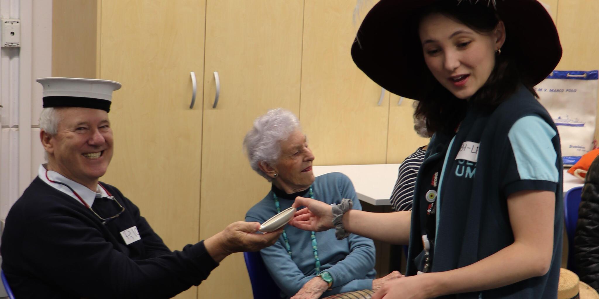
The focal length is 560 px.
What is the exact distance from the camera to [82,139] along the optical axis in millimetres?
1801

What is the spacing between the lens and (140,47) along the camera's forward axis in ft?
9.27

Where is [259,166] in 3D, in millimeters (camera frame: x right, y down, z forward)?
(-161, 68, 2283)

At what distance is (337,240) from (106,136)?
93cm

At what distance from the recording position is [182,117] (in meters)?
2.97

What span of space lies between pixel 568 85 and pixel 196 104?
243cm

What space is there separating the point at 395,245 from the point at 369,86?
115 centimetres

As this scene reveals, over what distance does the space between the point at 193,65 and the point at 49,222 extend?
59.3 inches

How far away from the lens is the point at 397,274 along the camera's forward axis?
2.08m

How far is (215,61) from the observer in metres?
2.99

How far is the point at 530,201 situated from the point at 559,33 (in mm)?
3368

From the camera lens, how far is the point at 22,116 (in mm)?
3176

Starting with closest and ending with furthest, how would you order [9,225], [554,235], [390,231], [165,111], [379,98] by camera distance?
1. [554,235]
2. [390,231]
3. [9,225]
4. [165,111]
5. [379,98]

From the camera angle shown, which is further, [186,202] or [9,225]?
[186,202]

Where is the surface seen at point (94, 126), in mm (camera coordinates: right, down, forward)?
(-670, -76, 1840)

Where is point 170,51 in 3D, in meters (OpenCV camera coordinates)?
(-0.66, -0.50, 2.89)

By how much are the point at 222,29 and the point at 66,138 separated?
139 cm

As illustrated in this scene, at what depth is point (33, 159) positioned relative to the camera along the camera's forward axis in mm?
3260

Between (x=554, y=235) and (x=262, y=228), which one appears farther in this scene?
(x=262, y=228)

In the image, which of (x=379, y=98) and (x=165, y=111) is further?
(x=379, y=98)

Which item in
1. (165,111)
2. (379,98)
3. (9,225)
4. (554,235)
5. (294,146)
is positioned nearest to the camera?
(554,235)

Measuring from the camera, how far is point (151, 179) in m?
2.97

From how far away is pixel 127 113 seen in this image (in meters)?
2.85
